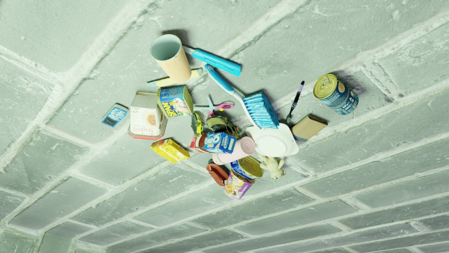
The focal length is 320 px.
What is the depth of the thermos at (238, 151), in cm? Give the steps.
Edges: (213, 162), (254, 141)
Real size across the view ≈ 16.4 cm
Size in pixels = √((254 − 213)² + (162 − 141)²) = 46 px
Depth = focal length × real size ÷ size in pixels = 320 × 16.4 ÷ 46 = 114.1 cm
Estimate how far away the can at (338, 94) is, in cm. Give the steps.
Edges: (318, 80), (353, 110)
Real size across the view ≈ 13.0 cm
Size in pixels = √((353 − 318)² + (110 − 80)²) = 46 px
Depth = focal length × real size ÷ size in pixels = 320 × 13.0 ÷ 46 = 90.4 cm
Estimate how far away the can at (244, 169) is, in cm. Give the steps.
Edges: (231, 168), (261, 168)
Real size across the view ≈ 12.0 cm
Size in pixels = 261 − 231 = 30 px
Depth = focal length × real size ÷ size in pixels = 320 × 12.0 ÷ 30 = 128.0 cm
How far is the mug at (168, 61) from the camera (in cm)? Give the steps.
Edges: (158, 37), (189, 79)
Real size across the view ≈ 13.2 cm
Size in pixels = √((189 − 158)² + (79 − 37)²) = 52 px
Depth = focal length × real size ÷ size in pixels = 320 × 13.2 ÷ 52 = 81.2 cm
